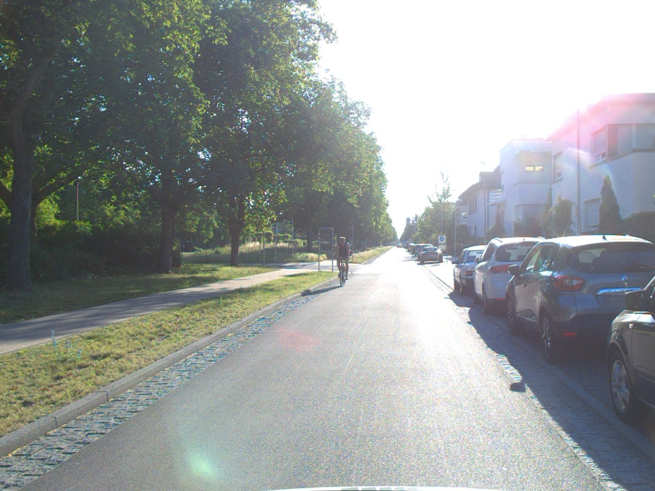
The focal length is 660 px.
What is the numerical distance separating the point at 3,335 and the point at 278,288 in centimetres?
1139

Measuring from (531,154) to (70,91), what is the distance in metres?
40.3

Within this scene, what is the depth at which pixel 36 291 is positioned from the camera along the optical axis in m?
15.8

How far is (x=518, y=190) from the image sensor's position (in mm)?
51134

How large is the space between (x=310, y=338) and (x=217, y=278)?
1513 cm

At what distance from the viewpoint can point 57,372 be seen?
7884 millimetres

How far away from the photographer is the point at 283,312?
47.8 feet

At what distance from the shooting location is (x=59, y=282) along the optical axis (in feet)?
60.6

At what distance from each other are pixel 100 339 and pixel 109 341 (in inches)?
5.3

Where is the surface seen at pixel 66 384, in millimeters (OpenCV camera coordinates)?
(-2714, 1387, 7038)

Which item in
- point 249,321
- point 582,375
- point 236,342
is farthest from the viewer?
point 249,321

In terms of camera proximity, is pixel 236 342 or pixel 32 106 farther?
pixel 32 106

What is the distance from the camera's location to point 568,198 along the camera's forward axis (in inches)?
1248

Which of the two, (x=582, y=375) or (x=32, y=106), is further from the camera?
(x=32, y=106)

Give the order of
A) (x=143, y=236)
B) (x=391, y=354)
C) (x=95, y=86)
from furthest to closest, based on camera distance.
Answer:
(x=143, y=236)
(x=95, y=86)
(x=391, y=354)

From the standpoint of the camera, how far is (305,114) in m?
31.7

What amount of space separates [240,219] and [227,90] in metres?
12.6

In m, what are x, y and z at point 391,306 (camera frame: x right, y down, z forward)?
(1.46, 1.34, 15.11)

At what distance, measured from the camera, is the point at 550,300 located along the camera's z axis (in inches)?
329

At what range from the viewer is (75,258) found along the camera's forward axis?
21.2 meters

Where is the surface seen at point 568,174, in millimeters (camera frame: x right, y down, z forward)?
(13416, -3775, 36232)

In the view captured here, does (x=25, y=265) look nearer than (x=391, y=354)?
No

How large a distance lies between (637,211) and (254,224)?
19.7m
